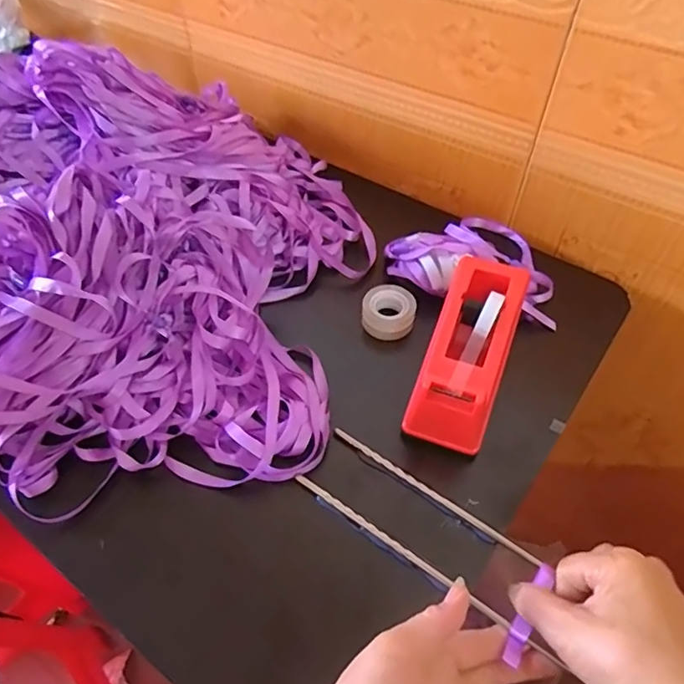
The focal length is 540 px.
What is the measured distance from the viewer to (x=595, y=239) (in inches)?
21.77

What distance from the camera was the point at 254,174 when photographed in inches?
21.22

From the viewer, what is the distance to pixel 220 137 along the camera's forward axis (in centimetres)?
54.2

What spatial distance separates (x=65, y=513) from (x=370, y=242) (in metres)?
0.374

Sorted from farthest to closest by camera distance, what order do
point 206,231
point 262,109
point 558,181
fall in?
point 262,109
point 558,181
point 206,231

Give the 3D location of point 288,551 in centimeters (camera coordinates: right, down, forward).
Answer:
(-3.9, 15.2, 37.9)

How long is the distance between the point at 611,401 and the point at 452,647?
0.470 metres

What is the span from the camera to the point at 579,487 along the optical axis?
897 mm

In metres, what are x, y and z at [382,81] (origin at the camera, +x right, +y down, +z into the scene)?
(0.042, -0.274, 0.585)

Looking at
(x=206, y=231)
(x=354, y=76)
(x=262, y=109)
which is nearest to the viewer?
(x=206, y=231)

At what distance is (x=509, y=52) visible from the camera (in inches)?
19.20

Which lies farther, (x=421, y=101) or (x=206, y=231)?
(x=421, y=101)

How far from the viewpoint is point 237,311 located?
0.442m

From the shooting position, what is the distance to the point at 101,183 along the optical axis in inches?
18.35

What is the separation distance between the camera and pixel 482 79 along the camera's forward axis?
51.7cm

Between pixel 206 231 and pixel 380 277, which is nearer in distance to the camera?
pixel 206 231

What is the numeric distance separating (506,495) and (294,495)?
0.521ft

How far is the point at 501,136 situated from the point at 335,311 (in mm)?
236

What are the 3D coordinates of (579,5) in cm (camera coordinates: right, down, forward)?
(18.3, -25.9, 43.8)

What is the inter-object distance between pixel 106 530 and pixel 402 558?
8.54 inches

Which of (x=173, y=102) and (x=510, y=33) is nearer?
(x=510, y=33)

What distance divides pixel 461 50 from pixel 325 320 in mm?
281

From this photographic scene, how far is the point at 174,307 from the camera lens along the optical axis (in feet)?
1.458
